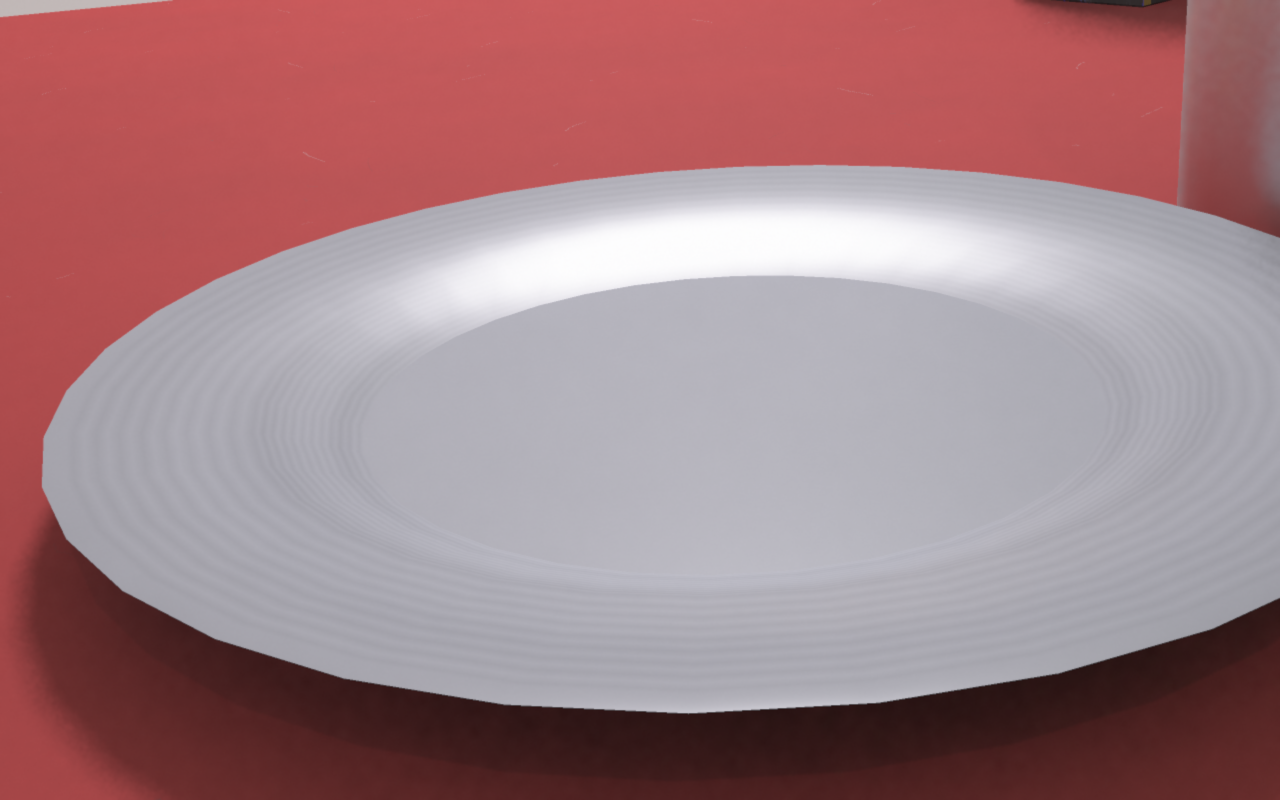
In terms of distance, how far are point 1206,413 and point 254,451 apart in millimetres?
131

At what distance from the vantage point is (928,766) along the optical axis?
0.147 meters

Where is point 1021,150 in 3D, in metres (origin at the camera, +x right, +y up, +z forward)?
(0.097, 0.063, 0.370)

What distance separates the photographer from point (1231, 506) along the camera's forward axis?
0.167 m

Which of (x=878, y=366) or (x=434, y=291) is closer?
(x=878, y=366)

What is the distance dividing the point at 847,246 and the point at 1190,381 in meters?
0.086

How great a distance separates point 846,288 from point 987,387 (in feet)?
0.171

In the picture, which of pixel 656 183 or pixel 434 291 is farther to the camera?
pixel 656 183

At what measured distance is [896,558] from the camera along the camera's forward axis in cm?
17.5

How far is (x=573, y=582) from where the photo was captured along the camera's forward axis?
16.9 cm

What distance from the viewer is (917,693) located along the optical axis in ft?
0.439

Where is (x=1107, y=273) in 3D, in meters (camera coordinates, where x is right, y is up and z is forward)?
(0.080, 0.022, 0.249)

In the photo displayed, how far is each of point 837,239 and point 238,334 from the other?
11.5 cm

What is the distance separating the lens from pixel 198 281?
0.314 metres

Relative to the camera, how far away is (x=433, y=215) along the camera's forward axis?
29.7 cm

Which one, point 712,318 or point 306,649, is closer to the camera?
point 306,649

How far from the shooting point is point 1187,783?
5.59 inches
